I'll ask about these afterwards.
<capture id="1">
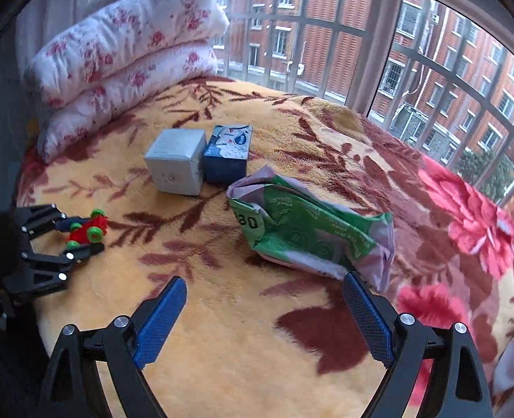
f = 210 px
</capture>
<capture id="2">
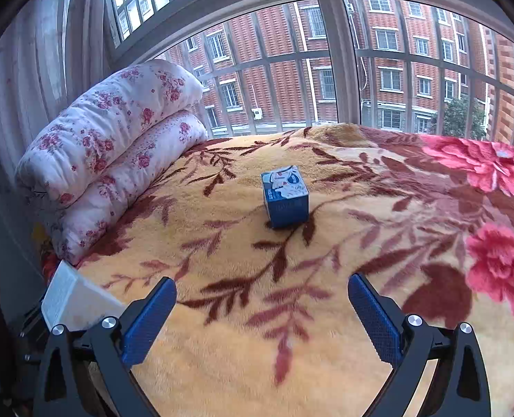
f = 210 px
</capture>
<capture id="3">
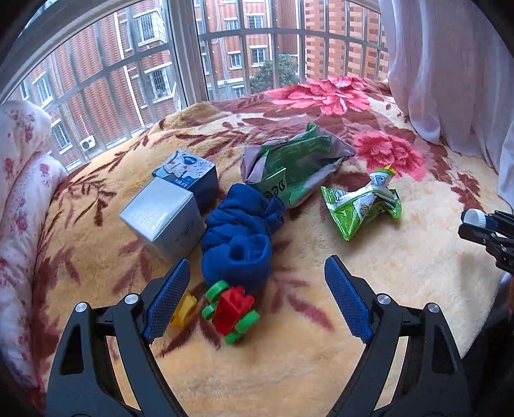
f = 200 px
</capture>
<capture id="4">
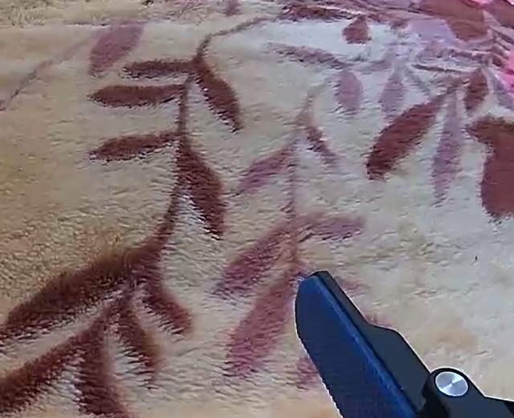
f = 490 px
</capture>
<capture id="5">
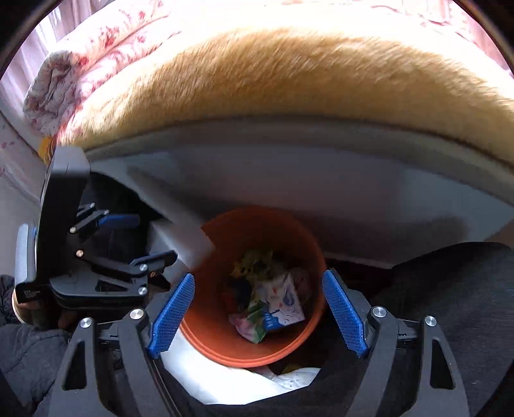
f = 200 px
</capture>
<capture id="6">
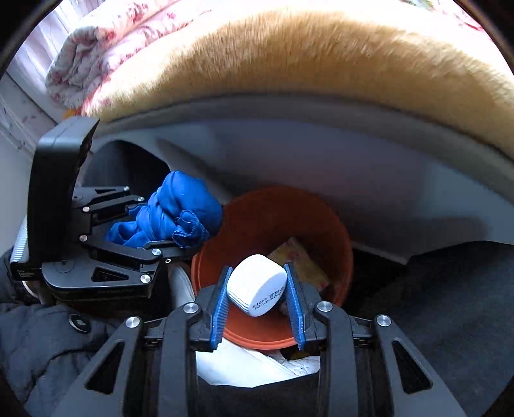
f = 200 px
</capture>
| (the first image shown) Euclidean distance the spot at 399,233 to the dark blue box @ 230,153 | 251 mm |
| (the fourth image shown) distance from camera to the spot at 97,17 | 275 mm |
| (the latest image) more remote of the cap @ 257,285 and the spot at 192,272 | the spot at 192,272 |
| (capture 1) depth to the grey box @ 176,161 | 219 mm |
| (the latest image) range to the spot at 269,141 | 191 mm |
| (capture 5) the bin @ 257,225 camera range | 321 mm |
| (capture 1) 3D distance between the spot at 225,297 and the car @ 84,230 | 185 mm |
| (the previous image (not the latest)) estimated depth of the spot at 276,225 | 303 mm |
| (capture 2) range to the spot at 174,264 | 284 mm |
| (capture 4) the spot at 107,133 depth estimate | 205 mm |
